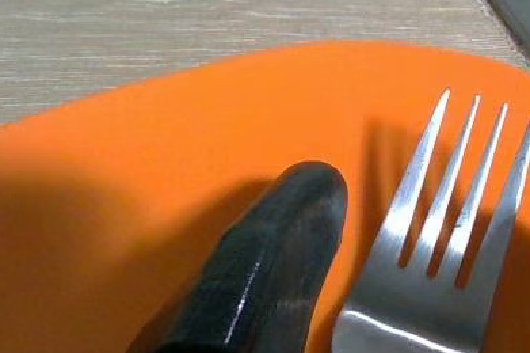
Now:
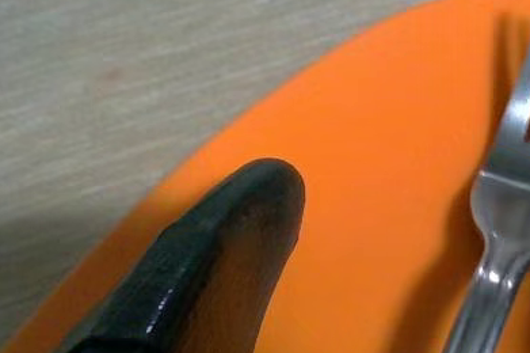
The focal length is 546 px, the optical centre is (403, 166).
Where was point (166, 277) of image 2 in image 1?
on the gripper
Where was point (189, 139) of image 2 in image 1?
[14, 102]
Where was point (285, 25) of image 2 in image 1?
[170, 27]
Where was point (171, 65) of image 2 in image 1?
[39, 32]
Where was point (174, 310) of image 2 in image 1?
on the gripper
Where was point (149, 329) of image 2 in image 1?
on the gripper
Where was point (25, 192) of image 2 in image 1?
out of view
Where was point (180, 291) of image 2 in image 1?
on the gripper
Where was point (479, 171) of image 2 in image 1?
moved
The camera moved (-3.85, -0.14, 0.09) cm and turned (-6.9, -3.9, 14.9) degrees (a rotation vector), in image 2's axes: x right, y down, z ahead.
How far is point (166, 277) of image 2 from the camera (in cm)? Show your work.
Same point in image 1: it moves with the camera, so can't triangulate
Depth by eye: about 6.6 cm
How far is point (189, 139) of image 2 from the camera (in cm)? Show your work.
Same point in image 1: (14, 102)
Lens distortion: small
Without the rotation = (14, 102) rotated by (6.9, 3.9, -14.9) degrees = (52, 134)
Parallax in x = 52 - 189 = -137 px
Pixels from centre = 52 - 403 = -351 px
Depth = (focal length * move right - pixels from centre * move ahead) / parallax = (546 * (-3.85) - (-351) * 0.09) / (-137) = (-2102.1 - (-31.59)) / (-137) = -2070.51 / (-137) = 15.1 cm
